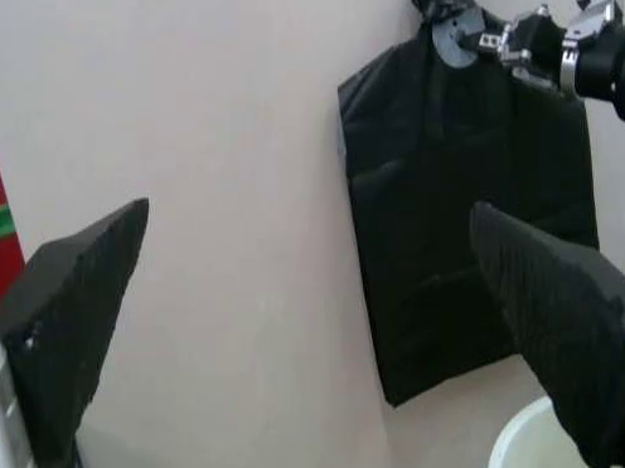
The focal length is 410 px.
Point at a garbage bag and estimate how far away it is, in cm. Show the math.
Position in the image: (441, 139)
Edge pixels: (354, 222), (591, 186)
Apparent size = √((591 − 354)² + (222 − 186)²) = 240 px
True size ≈ 31.4 cm
Distance = focal length × true size / apparent size = 410 × 31.4 / 240 = 53.6 cm
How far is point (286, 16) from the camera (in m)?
0.522
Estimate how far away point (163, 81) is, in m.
0.523
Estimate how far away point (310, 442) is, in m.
0.614
